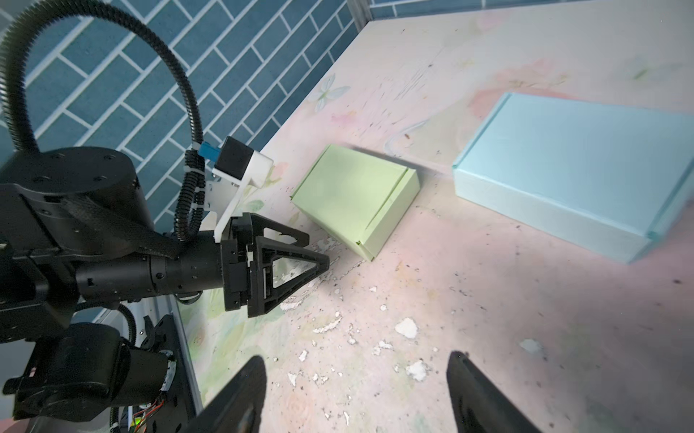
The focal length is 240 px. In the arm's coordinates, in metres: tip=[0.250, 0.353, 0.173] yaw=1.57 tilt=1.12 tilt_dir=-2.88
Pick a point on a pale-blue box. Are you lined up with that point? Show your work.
Pale-blue box: at (582, 169)
Spot straight below the gripper: (435, 385)
Error right in the image ~ 0.152 m
Error up in the image ~ 0.135 m
Image right, in the arm's axes = (cos(yaw), sin(yaw)) = (cos(1.57), sin(1.57)) = (0.001, 1.000)
Image up, in the arm's axes = (-sin(yaw), cos(yaw)) = (-1.000, 0.001)
Move = error right * image right + error up * image up = 0.152 * (0.001, 1.000) + 0.135 * (-1.000, 0.001) = (-0.135, 0.152) m
New position = tip + move = (0.250, 0.353) + (-0.135, 0.152) = (0.115, 0.505) m
Length of the move = sqrt((-0.135)**2 + 0.152**2) = 0.203 m
Lined up (within 0.02 m)? 0.203 >= 0.02, so no
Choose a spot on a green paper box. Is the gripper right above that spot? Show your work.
Green paper box: at (355, 193)
Spot straight below the gripper: (435, 385)
Error right in the image ~ -0.051 m
Error up in the image ~ 0.189 m
Image right, in the arm's axes = (cos(yaw), sin(yaw)) = (cos(1.57), sin(1.57)) = (0.001, 1.000)
Image up, in the arm's axes = (-sin(yaw), cos(yaw)) = (-1.000, 0.001)
Move = error right * image right + error up * image up = -0.051 * (0.001, 1.000) + 0.189 * (-1.000, 0.001) = (-0.189, -0.051) m
New position = tip + move = (0.250, 0.353) + (-0.189, -0.051) = (0.061, 0.302) m
Length of the move = sqrt((-0.189)**2 + (-0.051)**2) = 0.196 m
Lined up (within 0.02 m)? 0.196 >= 0.02, so no
